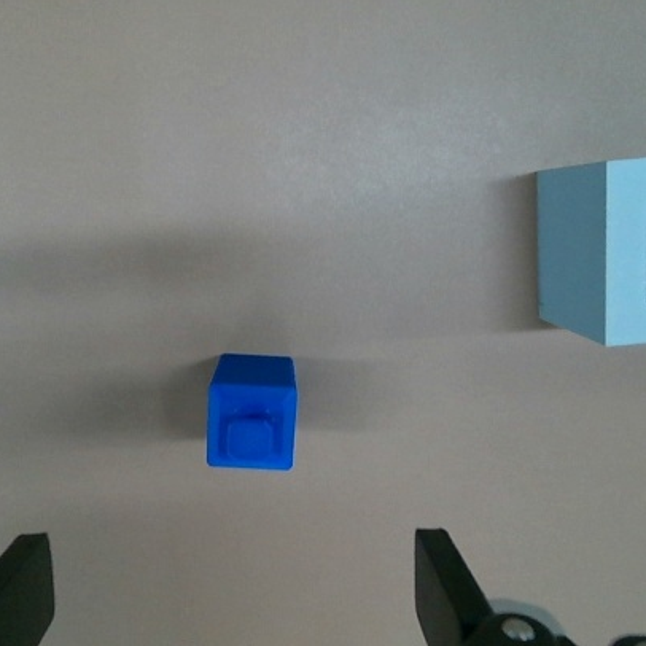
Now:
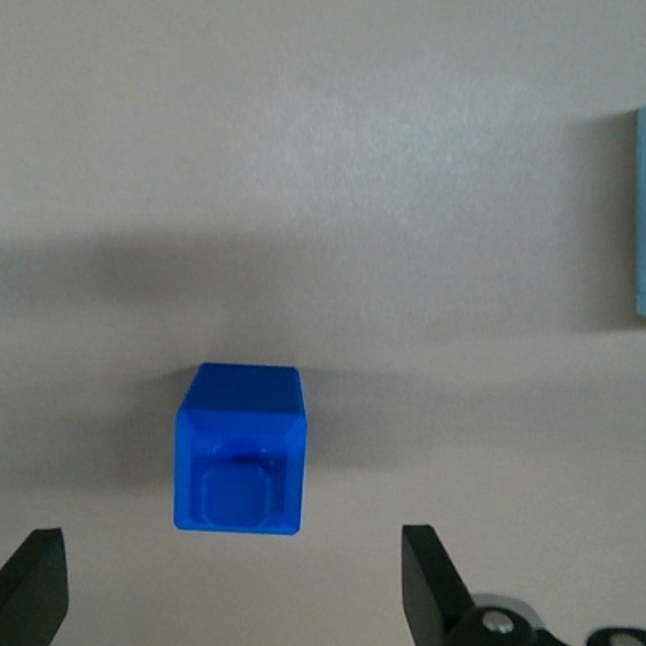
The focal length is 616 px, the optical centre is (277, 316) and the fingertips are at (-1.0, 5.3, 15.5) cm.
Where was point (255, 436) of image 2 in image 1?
[262, 402]
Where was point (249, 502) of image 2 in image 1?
[258, 445]
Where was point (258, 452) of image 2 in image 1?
[264, 412]
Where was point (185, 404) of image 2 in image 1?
[214, 381]
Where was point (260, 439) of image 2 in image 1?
[265, 404]
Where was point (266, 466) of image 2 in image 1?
[270, 422]
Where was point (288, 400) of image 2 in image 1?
[286, 379]
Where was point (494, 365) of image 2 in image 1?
[436, 355]
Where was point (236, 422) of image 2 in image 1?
[250, 392]
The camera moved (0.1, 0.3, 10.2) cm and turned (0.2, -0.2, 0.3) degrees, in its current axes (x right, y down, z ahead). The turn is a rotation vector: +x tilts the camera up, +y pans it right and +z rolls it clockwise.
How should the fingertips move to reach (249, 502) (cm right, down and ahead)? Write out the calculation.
Same point in image 1: (258, 445)
Lens distortion: small
Corrected for the turn = (258, 445) rotated by (-0.2, 0.2, -0.3) degrees = (261, 447)
Parallax in y = 447 - 502 = -55 px
Pixels from centre = 447 - 316 = 131 px
Depth = (focal length * move down - pixels from centre * move ahead) / parallax = (616 * 0.3 - 131 * 10.2) / (-55) = (184.8 - 1336.2) / (-55) = -1151.4 / (-55) = 20.9 cm
Right of the camera = (x - centre x) * depth / focal length = (249 - 277) * 20.9 / 616 = -0.9 cm
Down from the camera = (y - centre y) * depth / focal length = (502 - 316) * 20.9 / 616 = 6.3 cm
From the fingertips = (right, down, depth) - fingertips = (-0.9, 6.3, 20.9) - (-1.0, 5.3, 15.5) = (0.1, 1.0, 5.4) cm
Would closing now pinch that exact spot? no
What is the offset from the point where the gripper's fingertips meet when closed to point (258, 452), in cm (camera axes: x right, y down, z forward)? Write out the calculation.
Same point in image 1: (264, 412)
Lens distortion: small
Corrected for the turn = (264, 412) rotated by (-0.2, 0.2, -0.3) degrees = (267, 414)
Parallax in y = 414 - 452 = -38 px
Pixels from centre = 414 - 316 = 98 px
Depth = (focal length * move down - pixels from centre * move ahead) / parallax = (616 * 0.3 - 98 * 10.2) / (-38) = (184.8 - 999.6) / (-38) = -814.8 / (-38) = 21.4 cm
Right of the camera = (x - centre x) * depth / focal length = (258 - 277) * 21.4 / 616 = -0.7 cm
Down from the camera = (y - centre y) * depth / focal length = (452 - 316) * 21.4 / 616 = 4.7 cm
From the fingertips = (right, down, depth) - fingertips = (-0.7, 4.7, 21.4) - (-1.0, 5.3, 15.5) = (0.3, -0.6, 5.9) cm
Would closing now pinch that exact spot? no
